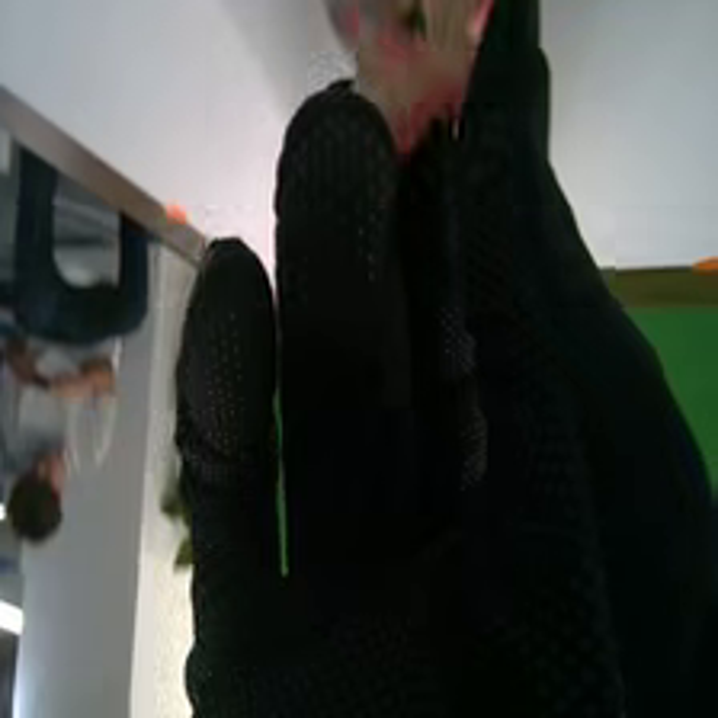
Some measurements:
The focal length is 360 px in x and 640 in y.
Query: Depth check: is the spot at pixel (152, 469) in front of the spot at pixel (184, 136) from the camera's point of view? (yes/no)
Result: no
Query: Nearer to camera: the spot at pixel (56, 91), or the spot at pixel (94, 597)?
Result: the spot at pixel (56, 91)
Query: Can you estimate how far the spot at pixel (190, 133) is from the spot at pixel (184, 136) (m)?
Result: ~0.004 m
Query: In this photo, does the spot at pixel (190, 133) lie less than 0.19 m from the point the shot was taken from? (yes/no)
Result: yes
